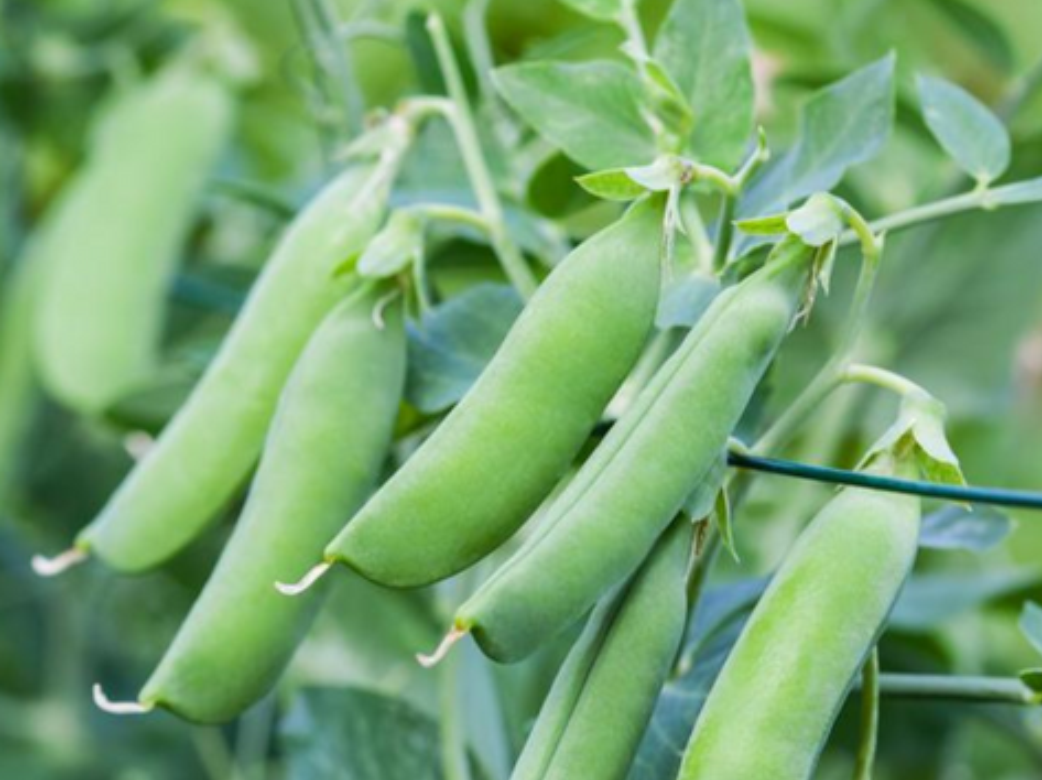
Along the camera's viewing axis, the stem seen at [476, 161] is 39.3cm out.
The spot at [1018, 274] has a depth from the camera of 54.9cm.
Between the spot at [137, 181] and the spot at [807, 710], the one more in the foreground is the spot at [807, 710].
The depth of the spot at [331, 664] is 54.0cm.
